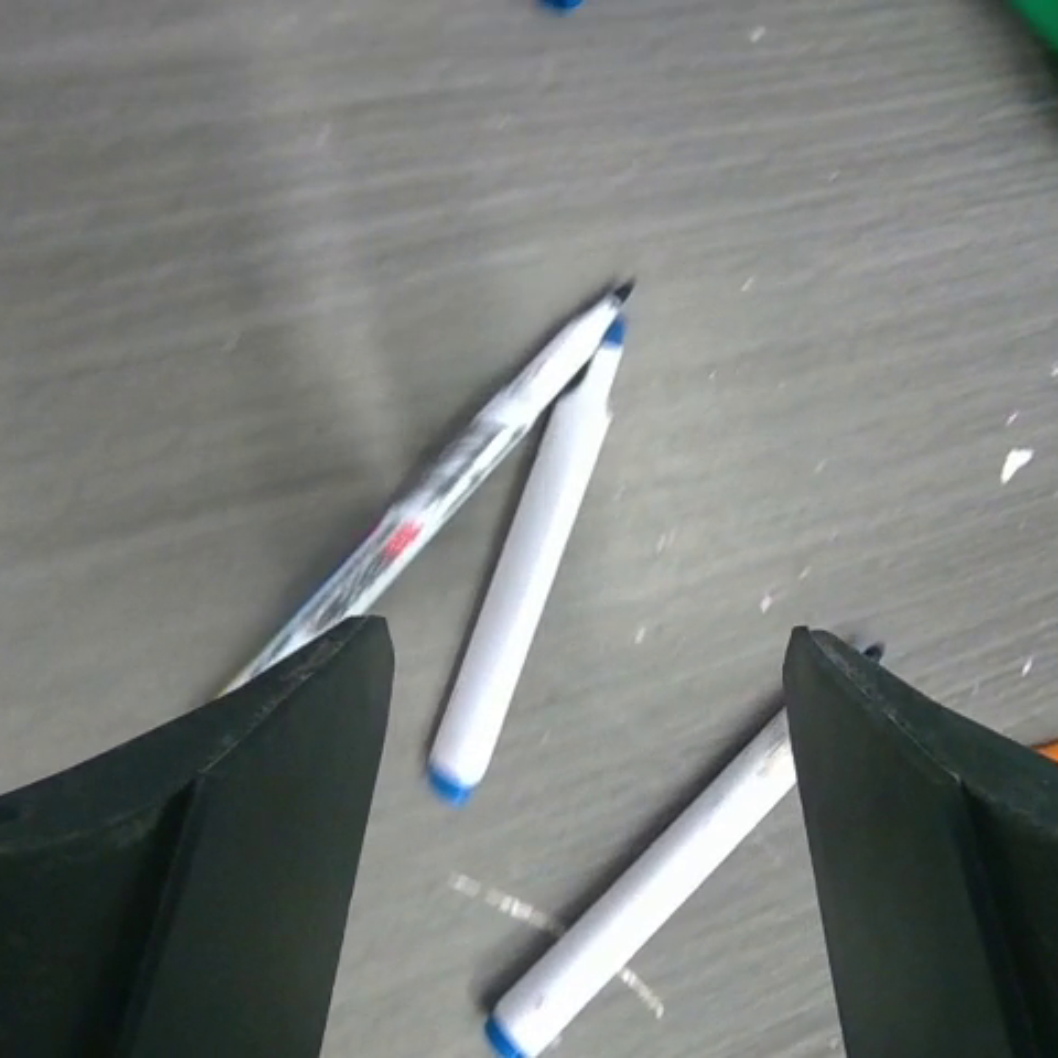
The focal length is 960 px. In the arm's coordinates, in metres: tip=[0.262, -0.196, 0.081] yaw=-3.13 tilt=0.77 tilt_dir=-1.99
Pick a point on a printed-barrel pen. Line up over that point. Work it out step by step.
Printed-barrel pen: at (441, 492)
Spot straight below the gripper: (470, 564)
Error right in the image ≈ -0.008 m
Error up in the image ≈ 0.018 m
Image right, in the arm's axes = (cos(yaw), sin(yaw)) = (cos(-3.13), sin(-3.13)) = (-1.000, -0.012)
Image up, in the arm's axes = (-sin(yaw), cos(yaw)) = (0.012, -1.000)
Move = error right × image right + error up × image up = -0.008 × (-1.000, -0.012) + 0.018 × (0.012, -1.000) = (0.008, -0.018) m
Goal = tip + move = (0.262, -0.196) + (0.008, -0.018) = (0.270, -0.214) m
Distance to move = √(0.008² + (-0.018)²) = 0.01970 m
Lined up to begin with (within 0.02 m)? 0.01970 < 0.02, so yes
